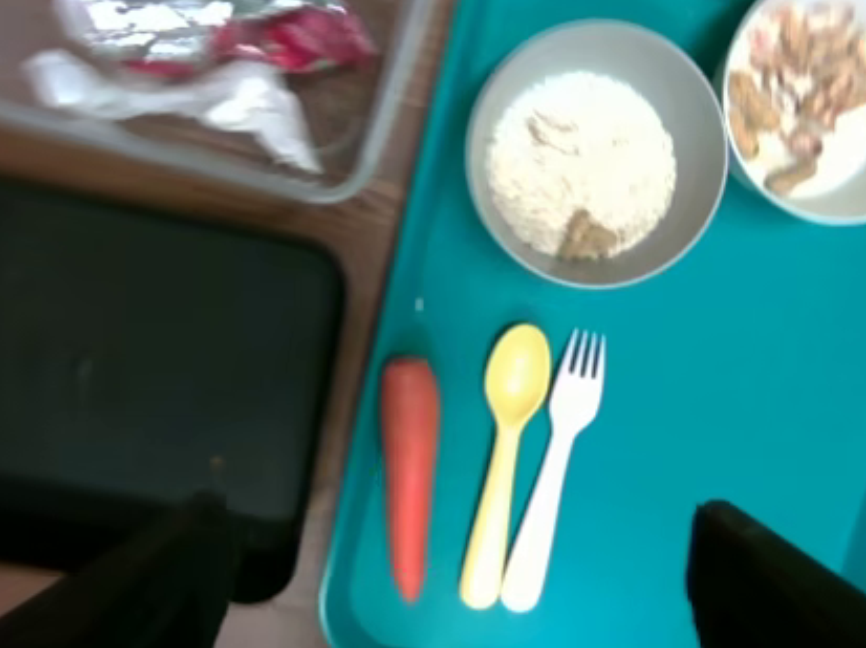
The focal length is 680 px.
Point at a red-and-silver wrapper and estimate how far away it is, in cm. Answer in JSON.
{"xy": [160, 19], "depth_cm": 29.2}
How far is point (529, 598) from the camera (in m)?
0.38
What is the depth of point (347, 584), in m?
0.37
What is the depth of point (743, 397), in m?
0.37
